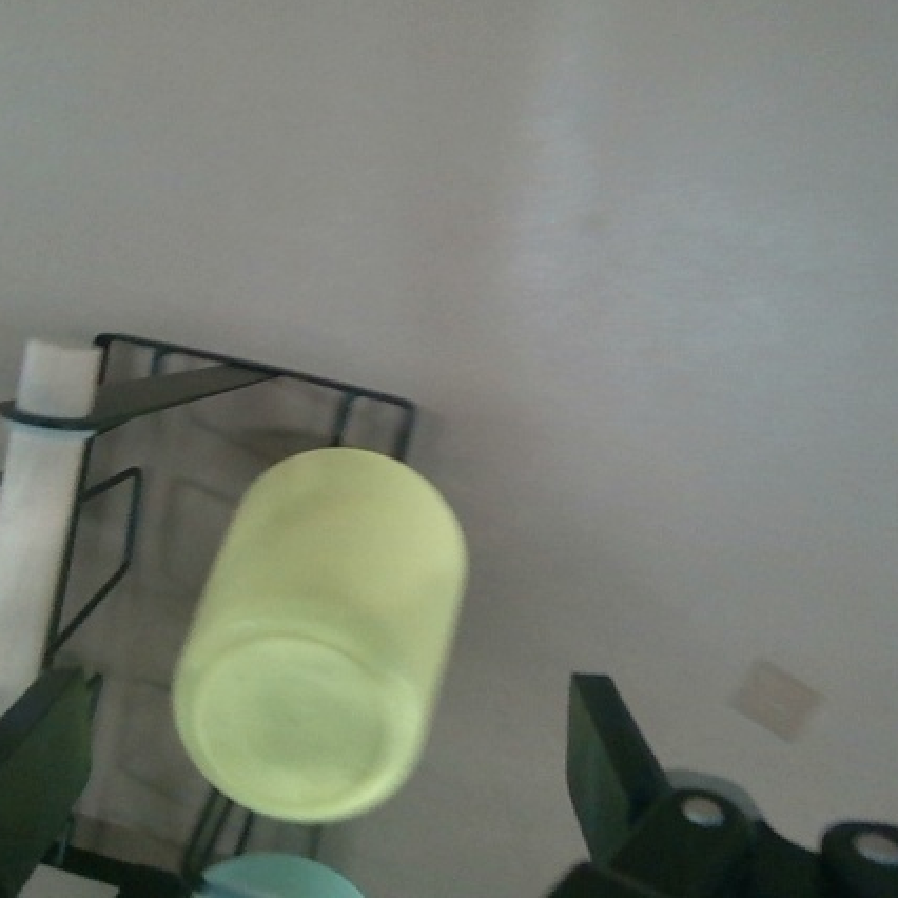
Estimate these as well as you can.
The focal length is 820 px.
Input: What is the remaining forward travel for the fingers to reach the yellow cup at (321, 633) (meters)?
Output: approx. 0.016 m
